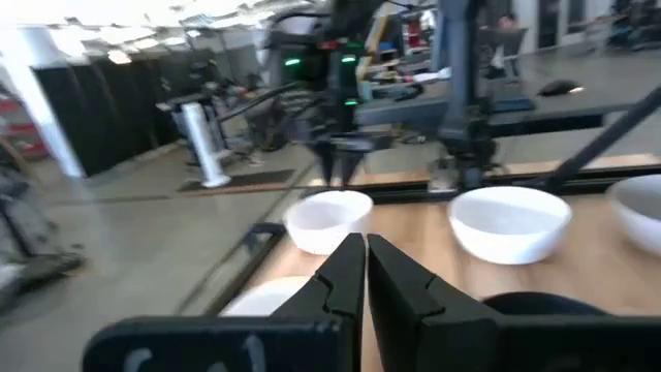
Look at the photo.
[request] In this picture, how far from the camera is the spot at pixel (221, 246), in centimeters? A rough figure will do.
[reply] Roughly 240 cm from the viewpoint.
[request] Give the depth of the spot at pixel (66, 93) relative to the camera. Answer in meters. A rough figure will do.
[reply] About 4.00 m.
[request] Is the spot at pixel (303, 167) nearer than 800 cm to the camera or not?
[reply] Yes.
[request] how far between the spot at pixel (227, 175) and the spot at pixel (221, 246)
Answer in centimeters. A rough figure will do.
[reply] They're about 168 cm apart.
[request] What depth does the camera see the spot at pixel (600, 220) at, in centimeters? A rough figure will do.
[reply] It's about 51 cm away.
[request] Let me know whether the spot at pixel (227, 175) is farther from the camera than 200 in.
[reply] No.
